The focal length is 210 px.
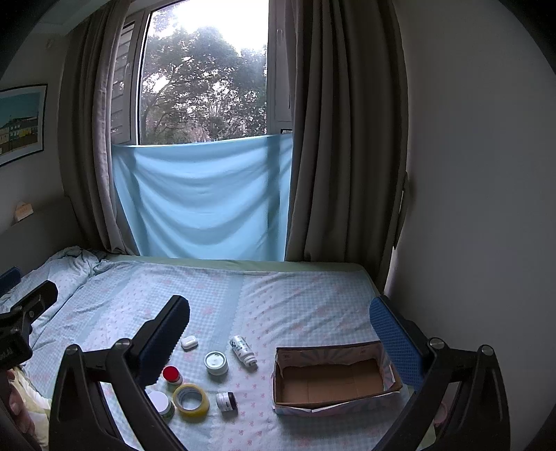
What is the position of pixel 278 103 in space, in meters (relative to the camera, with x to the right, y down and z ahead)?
(0.004, -0.705, 0.971)

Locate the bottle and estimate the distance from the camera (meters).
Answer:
(243, 349), 0.563 meters

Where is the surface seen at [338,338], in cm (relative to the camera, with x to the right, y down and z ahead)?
(20.2, 33.4, 62.7)

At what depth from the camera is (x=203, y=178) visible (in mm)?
1130

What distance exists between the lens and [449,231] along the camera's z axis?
561 millimetres

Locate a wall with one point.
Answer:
[468, 207]

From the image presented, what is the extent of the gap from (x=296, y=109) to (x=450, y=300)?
96.7 cm

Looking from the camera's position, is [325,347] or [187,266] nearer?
[325,347]

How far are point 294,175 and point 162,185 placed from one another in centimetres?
81.1

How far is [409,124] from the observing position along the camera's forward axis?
2.413 ft

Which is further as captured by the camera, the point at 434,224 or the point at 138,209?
the point at 138,209

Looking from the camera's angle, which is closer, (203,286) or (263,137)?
(203,286)

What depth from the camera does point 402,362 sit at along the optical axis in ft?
0.24

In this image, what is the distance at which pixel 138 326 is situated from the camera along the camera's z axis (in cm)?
63.7

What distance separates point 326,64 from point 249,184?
74.8cm

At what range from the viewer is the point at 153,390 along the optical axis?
1.378ft

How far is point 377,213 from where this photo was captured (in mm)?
942

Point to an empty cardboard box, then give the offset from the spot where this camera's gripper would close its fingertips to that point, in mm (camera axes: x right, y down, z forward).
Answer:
(330, 378), offset (149, 362, 361)

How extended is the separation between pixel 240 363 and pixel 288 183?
2.981 feet

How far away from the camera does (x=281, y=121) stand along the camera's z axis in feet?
3.31
